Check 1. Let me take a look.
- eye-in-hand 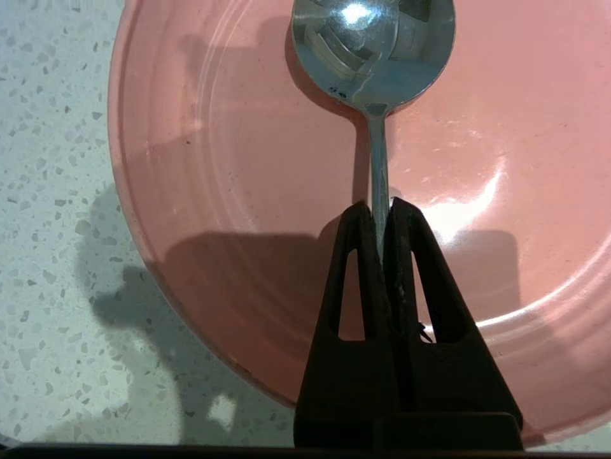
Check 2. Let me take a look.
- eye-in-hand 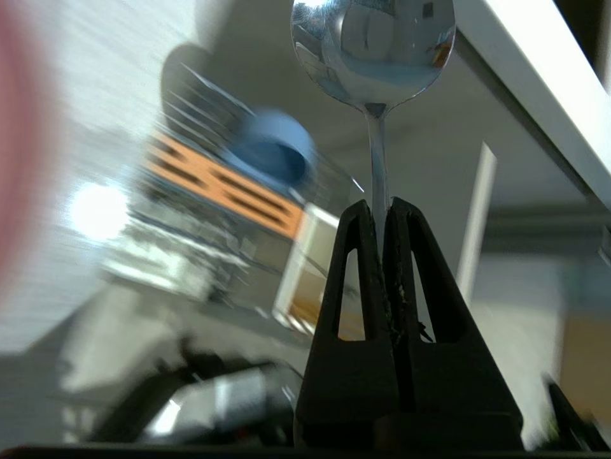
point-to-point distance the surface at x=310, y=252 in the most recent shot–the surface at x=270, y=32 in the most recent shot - 283 mm.
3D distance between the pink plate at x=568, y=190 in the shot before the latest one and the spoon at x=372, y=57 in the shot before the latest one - 77 mm.
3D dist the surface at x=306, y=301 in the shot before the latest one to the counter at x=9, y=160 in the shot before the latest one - 119 mm.
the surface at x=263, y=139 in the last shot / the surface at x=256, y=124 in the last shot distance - 20 mm.
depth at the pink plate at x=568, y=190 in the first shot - 129 mm.
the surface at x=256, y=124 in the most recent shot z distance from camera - 525 mm.
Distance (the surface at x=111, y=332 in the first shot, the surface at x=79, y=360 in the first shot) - 14 mm.
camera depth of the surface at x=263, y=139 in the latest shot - 534 mm.
